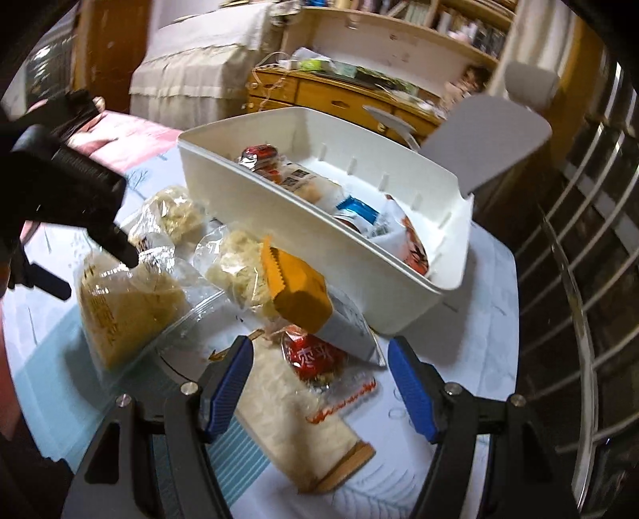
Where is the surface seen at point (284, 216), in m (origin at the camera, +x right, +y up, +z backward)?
(-0.028, 0.046, -0.189)

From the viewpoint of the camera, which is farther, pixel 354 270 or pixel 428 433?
pixel 354 270

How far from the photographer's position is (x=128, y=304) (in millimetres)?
149

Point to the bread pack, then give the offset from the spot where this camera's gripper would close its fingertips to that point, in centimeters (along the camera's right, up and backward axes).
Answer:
(120,304), offset (-16.0, 1.3, -1.7)

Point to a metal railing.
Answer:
(579, 280)

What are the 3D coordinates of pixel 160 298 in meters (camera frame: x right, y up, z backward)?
(-0.126, -0.019, -0.162)

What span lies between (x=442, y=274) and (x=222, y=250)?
200 mm

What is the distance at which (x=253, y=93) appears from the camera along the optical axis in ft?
3.52

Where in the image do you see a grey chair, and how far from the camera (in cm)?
(491, 132), 50.2 cm

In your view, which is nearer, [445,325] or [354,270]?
[354,270]

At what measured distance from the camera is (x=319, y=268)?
207 mm

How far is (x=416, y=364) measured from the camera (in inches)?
3.54

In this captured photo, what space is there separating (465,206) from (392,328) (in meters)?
0.21

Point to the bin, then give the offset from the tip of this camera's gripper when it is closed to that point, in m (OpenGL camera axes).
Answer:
[360, 260], offset (0.027, 0.046, -0.042)

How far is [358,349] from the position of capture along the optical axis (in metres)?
0.17

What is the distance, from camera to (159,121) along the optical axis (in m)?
1.35

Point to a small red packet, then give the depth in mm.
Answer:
[316, 359], 161 mm

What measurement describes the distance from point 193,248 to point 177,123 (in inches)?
70.17

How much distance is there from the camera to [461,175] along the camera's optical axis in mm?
589

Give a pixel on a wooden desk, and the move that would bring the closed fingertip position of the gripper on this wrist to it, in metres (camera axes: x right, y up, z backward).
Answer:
[340, 96], offset (0.090, 0.866, -0.791)

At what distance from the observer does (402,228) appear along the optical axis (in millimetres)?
213

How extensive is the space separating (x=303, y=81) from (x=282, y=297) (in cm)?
126.5

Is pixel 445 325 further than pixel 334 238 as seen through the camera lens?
Yes
